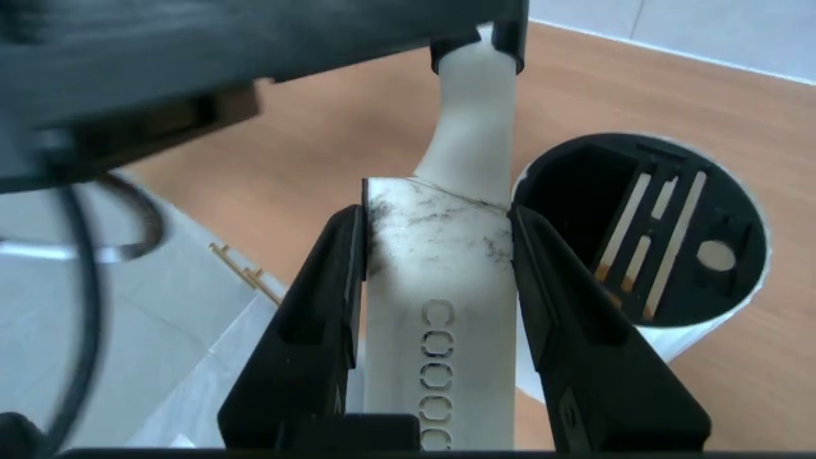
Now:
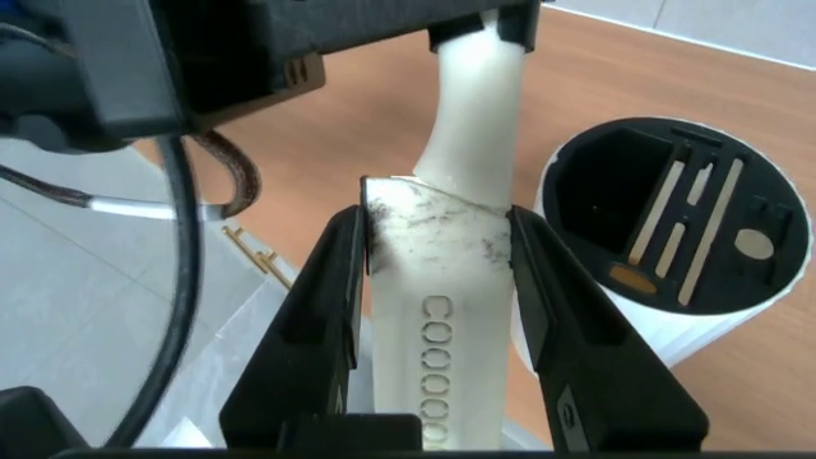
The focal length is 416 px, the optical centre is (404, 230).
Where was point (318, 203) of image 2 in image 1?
[299, 221]
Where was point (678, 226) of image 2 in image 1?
[644, 239]
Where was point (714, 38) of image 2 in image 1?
[688, 48]
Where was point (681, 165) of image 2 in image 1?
[647, 178]
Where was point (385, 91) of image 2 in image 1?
[368, 105]
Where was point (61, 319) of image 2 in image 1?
[49, 340]
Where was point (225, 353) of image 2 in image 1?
[218, 369]
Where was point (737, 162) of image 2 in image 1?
[700, 175]
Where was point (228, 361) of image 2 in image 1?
[221, 377]
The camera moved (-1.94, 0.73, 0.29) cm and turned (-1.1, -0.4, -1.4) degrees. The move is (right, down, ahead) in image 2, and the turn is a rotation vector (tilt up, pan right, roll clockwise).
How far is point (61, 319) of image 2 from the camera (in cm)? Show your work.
Match in image 1: (49, 340)
Lens distortion: small
With the camera's turn undone = (49, 340) rotated by (1.1, 0.4, 1.4) degrees = (53, 322)
Parallax in x = 53 - 61 = -8 px, too small to triangulate
Depth ≈ 89.4 cm
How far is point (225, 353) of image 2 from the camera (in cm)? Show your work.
Match in image 1: (218, 369)
Lens distortion: small
With the camera's turn undone = (218, 369) rotated by (1.1, 0.4, 1.4) degrees = (219, 355)
Parallax in x = 219 - 225 = -6 px, too small to triangulate
Depth ≈ 130.1 cm
